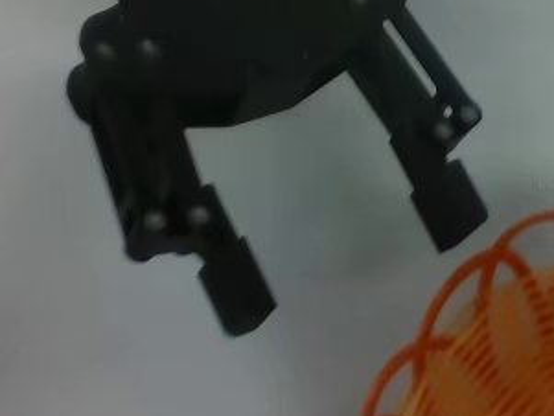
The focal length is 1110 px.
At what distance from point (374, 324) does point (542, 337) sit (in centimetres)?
5.5

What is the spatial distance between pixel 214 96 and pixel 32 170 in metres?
0.160

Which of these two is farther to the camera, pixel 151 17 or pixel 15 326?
pixel 15 326

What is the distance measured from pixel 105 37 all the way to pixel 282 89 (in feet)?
0.135

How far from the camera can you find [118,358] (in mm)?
344

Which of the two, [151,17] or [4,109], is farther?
[4,109]

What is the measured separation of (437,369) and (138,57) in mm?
117

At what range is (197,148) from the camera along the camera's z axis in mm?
393

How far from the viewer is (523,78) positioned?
401 mm

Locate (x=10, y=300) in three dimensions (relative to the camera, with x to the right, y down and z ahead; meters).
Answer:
(-0.082, 0.029, 0.360)

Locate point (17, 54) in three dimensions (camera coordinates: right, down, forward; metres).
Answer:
(-0.095, -0.057, 0.426)

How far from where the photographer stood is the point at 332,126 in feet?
1.292

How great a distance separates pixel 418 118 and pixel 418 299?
3.91 inches

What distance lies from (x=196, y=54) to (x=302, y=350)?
12.5cm

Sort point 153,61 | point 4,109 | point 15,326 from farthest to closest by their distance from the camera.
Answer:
point 4,109 > point 15,326 > point 153,61

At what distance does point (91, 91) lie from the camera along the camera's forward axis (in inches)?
9.75

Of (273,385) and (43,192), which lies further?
(43,192)

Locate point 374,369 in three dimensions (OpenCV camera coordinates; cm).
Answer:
(2.9, 4.8, 33.5)

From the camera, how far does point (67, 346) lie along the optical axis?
0.348 m

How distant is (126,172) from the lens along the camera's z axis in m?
0.243

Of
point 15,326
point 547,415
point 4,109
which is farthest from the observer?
point 4,109

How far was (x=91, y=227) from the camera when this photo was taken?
37.5 cm

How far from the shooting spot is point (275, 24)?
0.253 m
